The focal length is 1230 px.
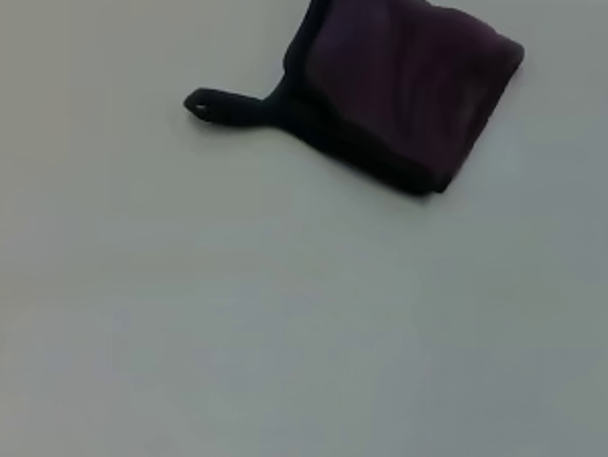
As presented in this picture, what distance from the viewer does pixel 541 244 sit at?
1.894 feet

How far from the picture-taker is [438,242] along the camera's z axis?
577mm

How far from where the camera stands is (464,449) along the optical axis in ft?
1.685

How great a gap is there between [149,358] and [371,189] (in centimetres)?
13.7

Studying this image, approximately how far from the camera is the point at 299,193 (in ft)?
1.947

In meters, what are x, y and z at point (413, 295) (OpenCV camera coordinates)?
(0.050, 0.030, 0.560)

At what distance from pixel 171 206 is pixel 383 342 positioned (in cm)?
12.2

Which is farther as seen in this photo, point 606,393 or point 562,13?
point 562,13

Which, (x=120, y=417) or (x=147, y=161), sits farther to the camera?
(x=147, y=161)

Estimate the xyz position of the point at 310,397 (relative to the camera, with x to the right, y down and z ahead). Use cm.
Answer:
(0.2, 7.3, 52.8)

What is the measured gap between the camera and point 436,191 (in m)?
0.594

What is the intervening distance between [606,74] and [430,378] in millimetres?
208

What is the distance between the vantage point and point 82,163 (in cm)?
60.2

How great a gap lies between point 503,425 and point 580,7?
0.856ft

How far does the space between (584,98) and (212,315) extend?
0.744ft

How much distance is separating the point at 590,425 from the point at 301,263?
15.0cm

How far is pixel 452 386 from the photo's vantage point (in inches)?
20.93

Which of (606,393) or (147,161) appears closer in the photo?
(606,393)

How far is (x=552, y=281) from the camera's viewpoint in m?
0.565

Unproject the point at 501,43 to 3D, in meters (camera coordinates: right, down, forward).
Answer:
(0.101, -0.094, 0.637)

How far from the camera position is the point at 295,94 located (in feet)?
2.019
